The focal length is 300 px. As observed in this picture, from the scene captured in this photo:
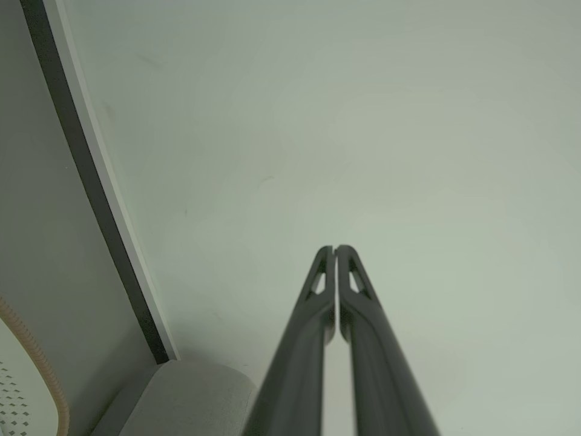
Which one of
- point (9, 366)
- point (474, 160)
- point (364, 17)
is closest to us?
point (9, 366)

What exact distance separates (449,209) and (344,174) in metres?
0.231

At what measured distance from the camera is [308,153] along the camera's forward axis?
56.4 cm

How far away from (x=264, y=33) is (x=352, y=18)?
0.142 metres

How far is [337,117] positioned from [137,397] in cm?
71.2

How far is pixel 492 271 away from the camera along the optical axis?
614mm

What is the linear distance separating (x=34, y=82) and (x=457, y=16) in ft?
2.332

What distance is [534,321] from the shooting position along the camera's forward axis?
2.137 feet

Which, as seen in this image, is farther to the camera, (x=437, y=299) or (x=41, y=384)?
(x=437, y=299)

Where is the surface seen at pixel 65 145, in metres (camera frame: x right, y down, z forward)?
(-0.424, -0.138, 0.607)

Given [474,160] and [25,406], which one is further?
[474,160]

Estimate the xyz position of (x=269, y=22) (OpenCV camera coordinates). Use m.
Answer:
(-0.033, -0.311, 0.485)

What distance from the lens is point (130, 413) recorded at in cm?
61.2

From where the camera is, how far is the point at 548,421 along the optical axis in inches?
31.54

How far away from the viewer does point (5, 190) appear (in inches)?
19.74

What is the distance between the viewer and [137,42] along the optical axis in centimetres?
52.8

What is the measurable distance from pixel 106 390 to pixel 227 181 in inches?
21.93

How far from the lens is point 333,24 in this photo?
1.546 feet

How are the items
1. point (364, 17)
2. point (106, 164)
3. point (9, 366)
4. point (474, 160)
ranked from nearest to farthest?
point (9, 366) → point (364, 17) → point (474, 160) → point (106, 164)

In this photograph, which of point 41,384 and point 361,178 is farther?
point 361,178

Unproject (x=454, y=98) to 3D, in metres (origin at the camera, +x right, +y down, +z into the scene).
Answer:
(0.284, -0.209, 0.486)

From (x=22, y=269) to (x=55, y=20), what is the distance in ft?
1.349

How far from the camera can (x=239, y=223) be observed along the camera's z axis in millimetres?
649
